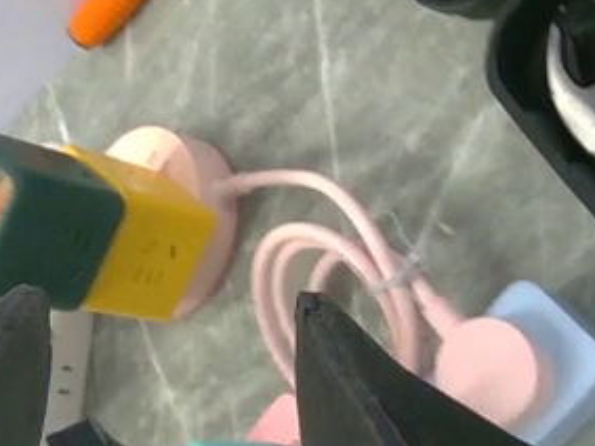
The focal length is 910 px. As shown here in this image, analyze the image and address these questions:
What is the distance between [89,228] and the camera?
37.3 cm

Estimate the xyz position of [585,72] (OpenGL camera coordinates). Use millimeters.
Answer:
(100, 53, -330)

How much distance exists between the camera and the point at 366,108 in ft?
1.385

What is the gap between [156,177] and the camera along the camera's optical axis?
440 mm

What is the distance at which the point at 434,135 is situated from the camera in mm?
394

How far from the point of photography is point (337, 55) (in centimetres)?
44.0

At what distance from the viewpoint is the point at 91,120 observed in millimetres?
569

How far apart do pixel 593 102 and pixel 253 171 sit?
18.8 cm

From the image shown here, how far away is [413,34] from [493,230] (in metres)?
0.100

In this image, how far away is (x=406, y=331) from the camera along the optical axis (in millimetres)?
336

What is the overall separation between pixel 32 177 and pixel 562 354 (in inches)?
7.89

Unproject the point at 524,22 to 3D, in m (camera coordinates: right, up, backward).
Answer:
(0.082, 0.074, -0.342)

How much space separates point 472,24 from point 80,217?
0.183m

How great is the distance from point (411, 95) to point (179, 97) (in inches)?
6.27

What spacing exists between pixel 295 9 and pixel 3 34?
214 mm

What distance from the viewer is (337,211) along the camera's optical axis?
1.380 ft

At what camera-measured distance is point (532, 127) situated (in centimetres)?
32.9

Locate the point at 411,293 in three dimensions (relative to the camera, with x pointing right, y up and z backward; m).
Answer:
(0.040, -0.025, -0.338)
